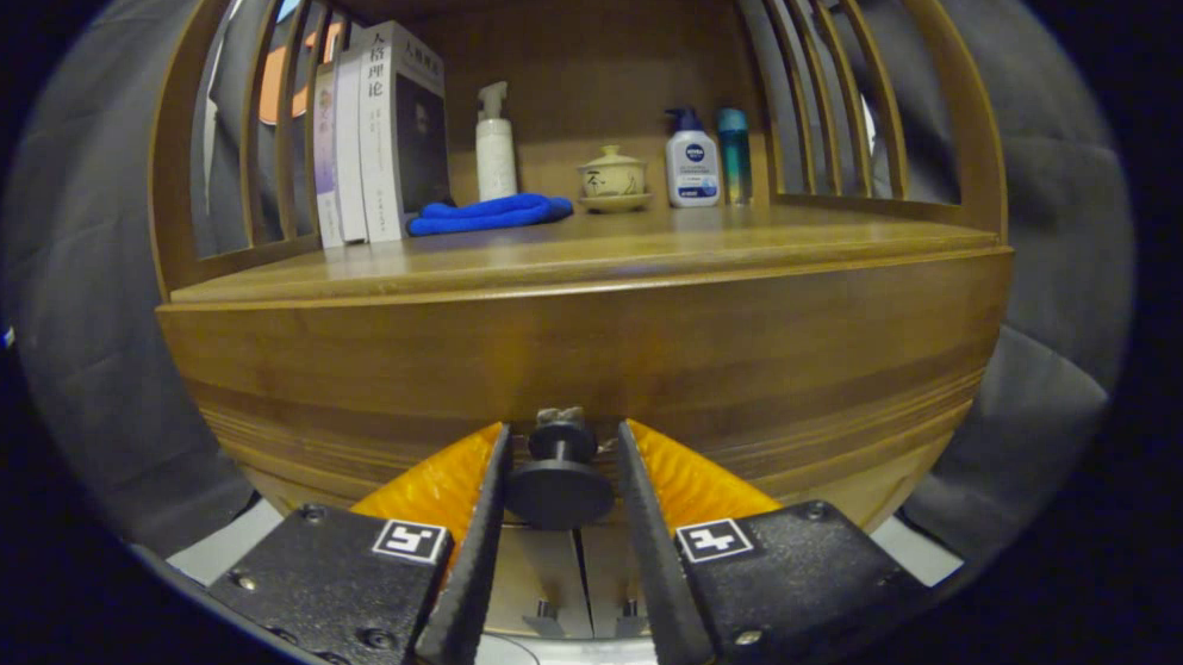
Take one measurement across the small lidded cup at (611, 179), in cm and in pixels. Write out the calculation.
True size ≈ 7.0 cm
Edge pixels: (580, 179), (645, 179)
Apparent size = 645 − 580 = 65 px
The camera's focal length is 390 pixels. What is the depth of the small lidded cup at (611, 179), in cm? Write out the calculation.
Distance = focal length × true size / apparent size = 390 × 7.0 / 65 = 42.0 cm
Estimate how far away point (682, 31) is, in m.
0.403
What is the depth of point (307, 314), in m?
0.135
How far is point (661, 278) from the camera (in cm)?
13.0
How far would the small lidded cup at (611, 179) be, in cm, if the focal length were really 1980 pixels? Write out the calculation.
Distance = focal length × true size / apparent size = 1980 × 7.0 / 65 = 213.2 cm
